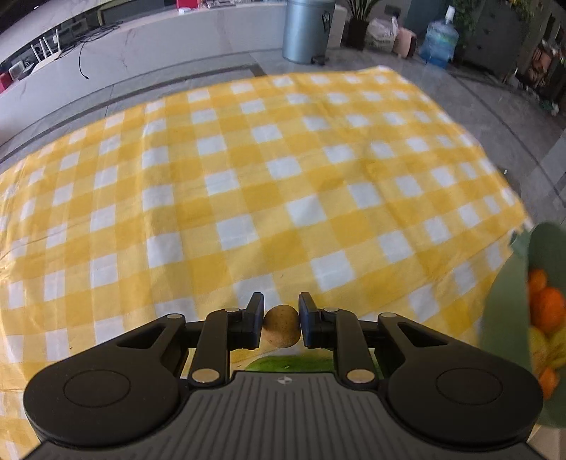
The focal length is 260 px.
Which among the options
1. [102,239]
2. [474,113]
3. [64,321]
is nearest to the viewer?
[64,321]

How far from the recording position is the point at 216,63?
1149 mm

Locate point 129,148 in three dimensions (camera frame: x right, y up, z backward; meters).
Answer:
(-0.175, 0.100, -0.250)

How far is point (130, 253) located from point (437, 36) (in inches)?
91.49

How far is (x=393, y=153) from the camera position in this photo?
0.273 meters

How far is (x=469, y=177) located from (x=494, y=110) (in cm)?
192.1

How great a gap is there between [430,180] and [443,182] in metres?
0.020

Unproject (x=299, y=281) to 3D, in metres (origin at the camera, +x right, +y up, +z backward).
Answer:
(0.011, -0.033, -0.193)

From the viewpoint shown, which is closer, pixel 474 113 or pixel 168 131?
pixel 168 131

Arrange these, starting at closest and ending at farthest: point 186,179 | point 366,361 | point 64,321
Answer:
1. point 366,361
2. point 64,321
3. point 186,179

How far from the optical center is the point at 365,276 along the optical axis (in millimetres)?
198

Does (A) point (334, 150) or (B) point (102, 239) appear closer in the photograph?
(B) point (102, 239)

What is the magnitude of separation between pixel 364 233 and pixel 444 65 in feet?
7.493

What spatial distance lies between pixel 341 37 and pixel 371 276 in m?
1.729

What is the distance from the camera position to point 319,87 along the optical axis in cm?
33.1

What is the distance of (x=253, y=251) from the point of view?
0.663 feet

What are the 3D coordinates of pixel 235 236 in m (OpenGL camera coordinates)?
(-0.039, 0.000, -0.207)

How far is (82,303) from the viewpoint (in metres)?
0.166

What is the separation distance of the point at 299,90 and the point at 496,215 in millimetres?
305

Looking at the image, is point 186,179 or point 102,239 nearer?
point 102,239

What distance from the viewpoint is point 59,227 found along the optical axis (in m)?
0.195

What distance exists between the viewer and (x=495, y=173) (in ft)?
0.944

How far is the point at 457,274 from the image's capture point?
0.204m
